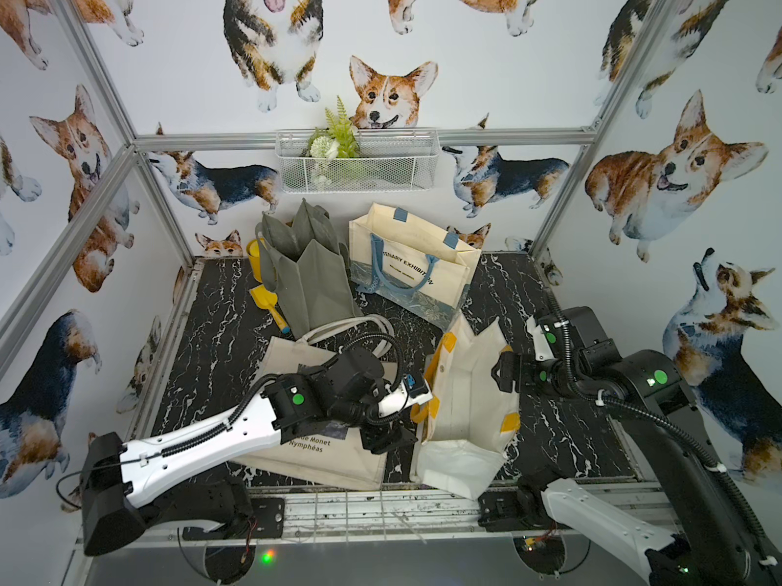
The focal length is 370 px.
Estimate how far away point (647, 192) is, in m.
0.827
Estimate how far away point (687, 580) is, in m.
0.409
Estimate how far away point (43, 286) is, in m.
0.625
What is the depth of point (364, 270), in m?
1.109
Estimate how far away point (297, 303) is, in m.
0.916
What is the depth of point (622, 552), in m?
0.509
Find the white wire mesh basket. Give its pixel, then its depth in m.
(388, 160), 0.860 m
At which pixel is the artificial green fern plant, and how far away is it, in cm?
(338, 140), 83.4 cm
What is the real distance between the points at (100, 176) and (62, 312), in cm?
32.4
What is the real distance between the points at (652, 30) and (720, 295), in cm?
56.3
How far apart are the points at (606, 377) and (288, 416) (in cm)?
39.4
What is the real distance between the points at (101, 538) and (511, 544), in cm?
71.8
